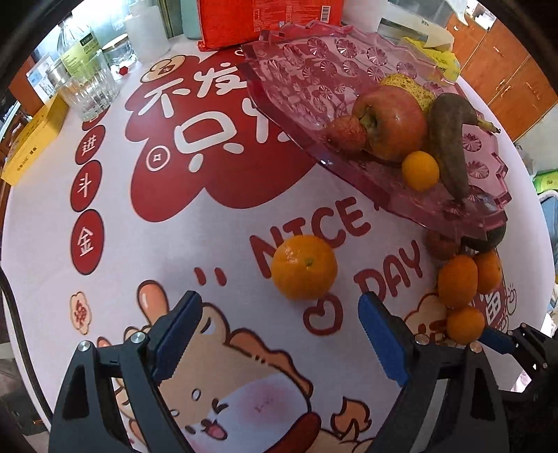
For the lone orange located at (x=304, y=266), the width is 4 cm.
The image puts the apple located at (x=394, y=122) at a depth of 12 cm.
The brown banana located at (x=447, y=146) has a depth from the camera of 11 cm.
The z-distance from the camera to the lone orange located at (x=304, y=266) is 12 cm.
